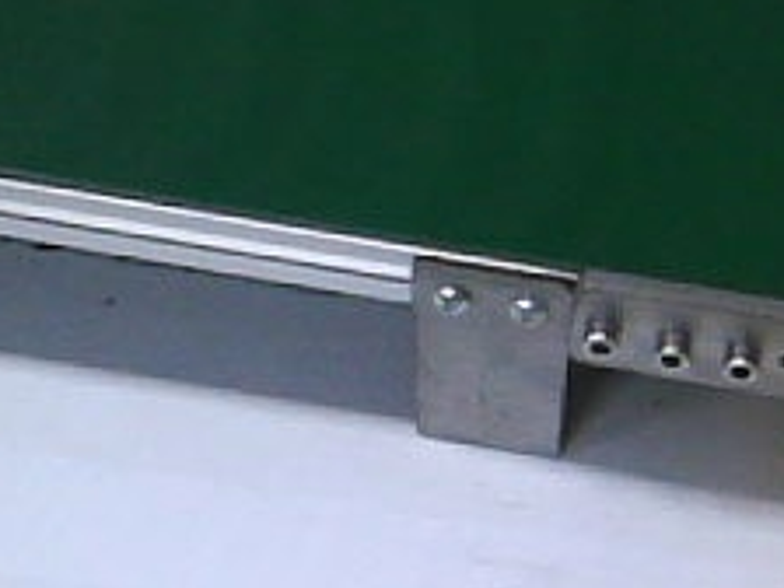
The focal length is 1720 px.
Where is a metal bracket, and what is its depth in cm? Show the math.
Pixel: (491, 323)
Opposite edges: (417, 349), (563, 363)
Span in the image = √((563 - 417)² + (363 - 349)²) = 147 px
Actual span ≈ 3.2 cm
Distance = focal length × actual span / span in the image = 1720 × 3.2 / 147 = 37.4 cm
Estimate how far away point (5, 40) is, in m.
0.367
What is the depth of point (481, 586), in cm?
38.0
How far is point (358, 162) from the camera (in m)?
0.353
